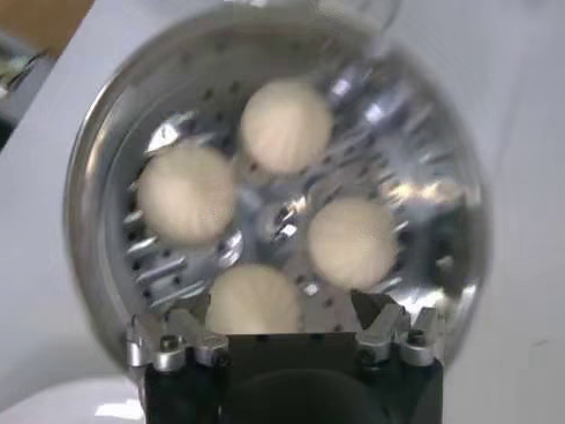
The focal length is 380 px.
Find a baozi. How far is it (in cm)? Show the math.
Pixel: (287, 125)
Edge pixels: (286, 78), (286, 173)
Apparent span = 173 - 78 = 95 px
Physical span ~ 7.7 cm
Distance = focal length * physical span / apparent span = 380 * 7.7 / 95 = 30.8 cm
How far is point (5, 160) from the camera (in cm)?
42.2
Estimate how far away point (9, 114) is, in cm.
91.4
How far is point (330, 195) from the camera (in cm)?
33.2
